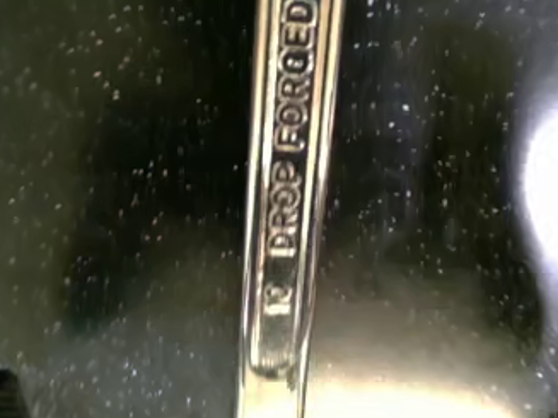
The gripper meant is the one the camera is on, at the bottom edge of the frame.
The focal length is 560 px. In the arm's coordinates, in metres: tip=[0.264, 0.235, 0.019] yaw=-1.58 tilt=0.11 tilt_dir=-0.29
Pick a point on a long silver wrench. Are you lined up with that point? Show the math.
Long silver wrench: at (268, 331)
Going straight down, the gripper lands at: (280, 376)
Error right in the image: about -0.002 m
Error up in the image: about 0.010 m
Image right, in the arm's axes = (cos(yaw), sin(yaw)) = (cos(-1.58), sin(-1.58)) = (-0.009, -1.000)
Image up, in the arm's axes = (-sin(yaw), cos(yaw)) = (1.000, -0.009)
Move = error right * image right + error up * image up = -0.002 * (-0.009, -1.000) + 0.010 * (1.000, -0.009) = (0.010, 0.002) m
Goal = tip + move = (0.264, 0.235) + (0.010, 0.002) = (0.274, 0.237) m
Length of the move = sqrt(0.010^2 + 0.002^2) = 0.010 m
Lined up (within 0.02 m)? 0.010 < 0.02, so yes
